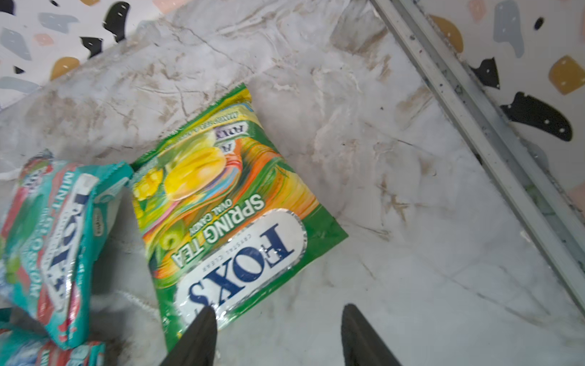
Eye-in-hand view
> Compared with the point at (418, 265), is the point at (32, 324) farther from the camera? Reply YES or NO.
YES.
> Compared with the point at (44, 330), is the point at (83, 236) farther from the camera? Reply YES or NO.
NO.
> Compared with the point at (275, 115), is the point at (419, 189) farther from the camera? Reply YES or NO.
NO.
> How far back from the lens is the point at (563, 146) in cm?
18.5
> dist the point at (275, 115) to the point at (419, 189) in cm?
12.6
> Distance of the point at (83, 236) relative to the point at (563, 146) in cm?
35.4
